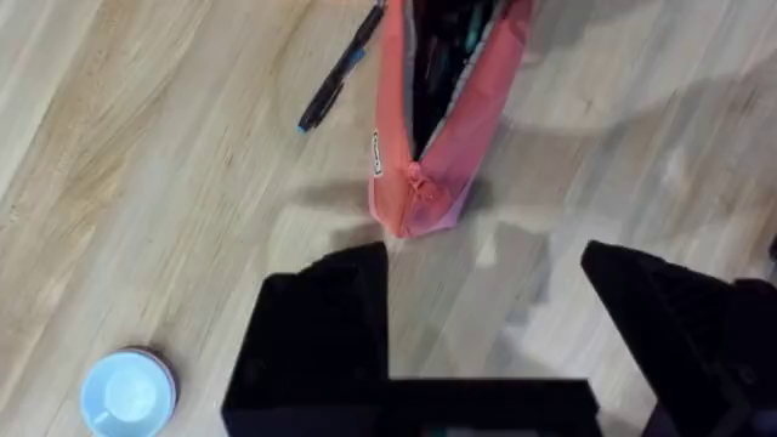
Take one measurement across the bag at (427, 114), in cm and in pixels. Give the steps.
Actual size ≈ 9.2 cm
Endpoints: (376, 110), (498, 121)
Size in pixels = sqrt((498 - 376)^2 + (121 - 110)^2) = 122 px
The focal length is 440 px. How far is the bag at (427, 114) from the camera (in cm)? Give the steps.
Depth = focal length * actual size / size in pixels = 440 * 9.2 / 122 = 33.2 cm
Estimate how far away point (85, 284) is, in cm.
40.0
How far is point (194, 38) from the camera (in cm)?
40.2
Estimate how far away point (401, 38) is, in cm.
32.9
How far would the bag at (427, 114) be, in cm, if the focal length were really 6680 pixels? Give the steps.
Depth = focal length * actual size / size in pixels = 6680 * 9.2 / 122 = 503.7 cm
